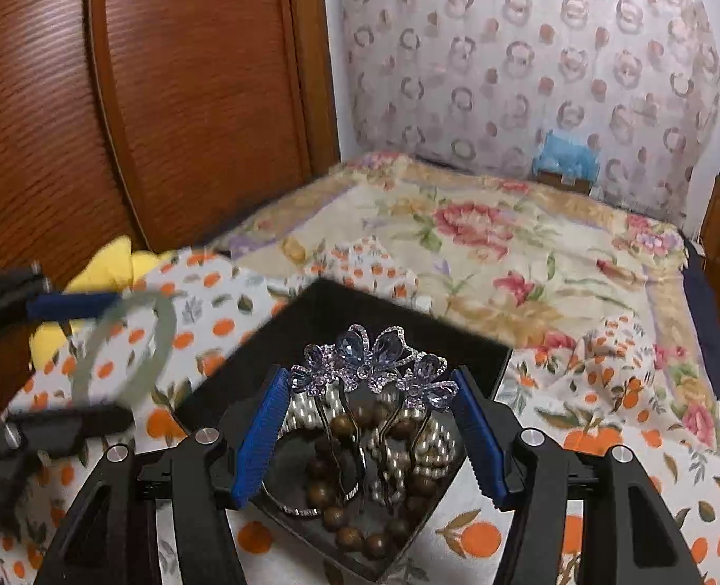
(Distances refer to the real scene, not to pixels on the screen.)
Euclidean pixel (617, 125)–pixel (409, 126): 1.29 meters
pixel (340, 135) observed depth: 2.11 meters
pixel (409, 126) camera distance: 1.86 meters
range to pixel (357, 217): 0.97 meters
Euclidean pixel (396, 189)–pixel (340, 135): 1.25 meters
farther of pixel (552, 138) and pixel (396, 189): Pixel (552, 138)
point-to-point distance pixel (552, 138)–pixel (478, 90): 0.50 meters
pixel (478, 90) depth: 1.49 meters
